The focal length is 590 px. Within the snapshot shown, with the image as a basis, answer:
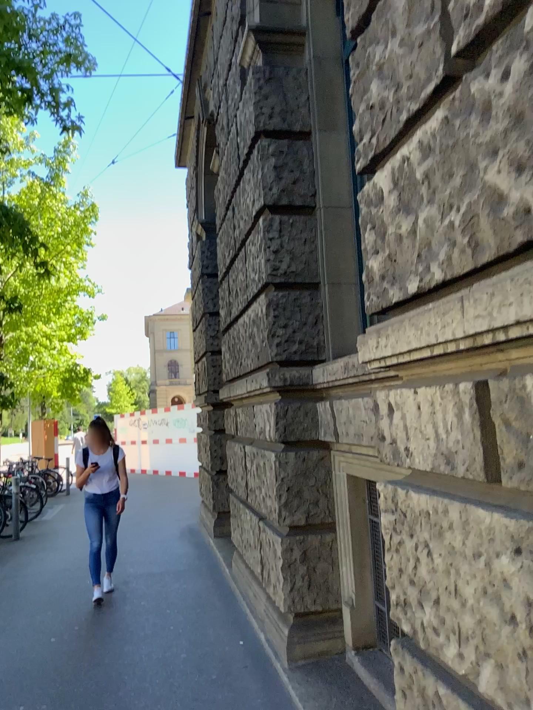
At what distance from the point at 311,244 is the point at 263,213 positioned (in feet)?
1.22

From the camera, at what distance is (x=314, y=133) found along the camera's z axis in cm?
391

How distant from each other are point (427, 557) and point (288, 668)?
2.19 meters

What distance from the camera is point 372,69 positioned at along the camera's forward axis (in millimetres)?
1960

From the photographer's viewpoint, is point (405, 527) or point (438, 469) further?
point (405, 527)

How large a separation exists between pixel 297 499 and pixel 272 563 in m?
0.47

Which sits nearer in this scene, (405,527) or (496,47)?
(496,47)

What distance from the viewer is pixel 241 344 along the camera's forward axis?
4715 millimetres

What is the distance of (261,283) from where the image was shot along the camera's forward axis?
12.8 feet

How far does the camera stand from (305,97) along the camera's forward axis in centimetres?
392

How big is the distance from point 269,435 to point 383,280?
207cm

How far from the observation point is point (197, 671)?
3604 mm

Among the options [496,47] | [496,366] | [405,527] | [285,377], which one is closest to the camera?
[496,47]

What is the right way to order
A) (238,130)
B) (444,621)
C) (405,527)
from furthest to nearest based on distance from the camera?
(238,130)
(405,527)
(444,621)

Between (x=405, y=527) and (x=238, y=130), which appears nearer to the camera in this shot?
(x=405, y=527)

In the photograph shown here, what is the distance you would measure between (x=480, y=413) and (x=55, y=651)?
12.5 ft

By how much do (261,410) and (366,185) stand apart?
2181mm

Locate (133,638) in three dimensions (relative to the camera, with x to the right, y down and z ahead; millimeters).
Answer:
(-964, 2047, 4219)

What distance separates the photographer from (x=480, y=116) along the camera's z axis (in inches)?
52.4

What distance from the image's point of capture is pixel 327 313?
3783mm

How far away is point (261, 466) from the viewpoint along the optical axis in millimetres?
3912

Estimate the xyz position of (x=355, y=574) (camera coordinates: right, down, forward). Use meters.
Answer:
(0.52, 1.31, 3.47)

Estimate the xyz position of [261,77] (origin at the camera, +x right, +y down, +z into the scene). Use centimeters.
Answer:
(-5, -188, 402)
